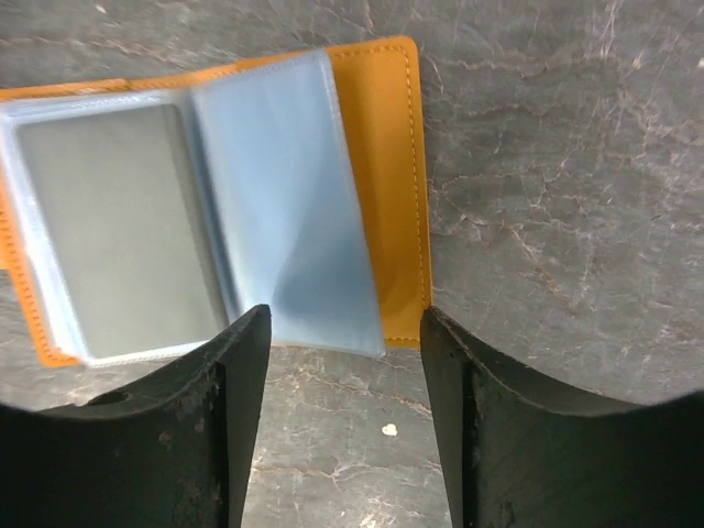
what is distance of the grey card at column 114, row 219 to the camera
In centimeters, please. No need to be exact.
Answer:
15
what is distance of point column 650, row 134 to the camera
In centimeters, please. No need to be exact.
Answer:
17
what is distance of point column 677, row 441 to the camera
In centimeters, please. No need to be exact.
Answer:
4
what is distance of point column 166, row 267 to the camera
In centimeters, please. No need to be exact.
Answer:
16
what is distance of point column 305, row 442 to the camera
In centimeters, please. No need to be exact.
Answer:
20
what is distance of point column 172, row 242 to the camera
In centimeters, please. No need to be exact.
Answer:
15
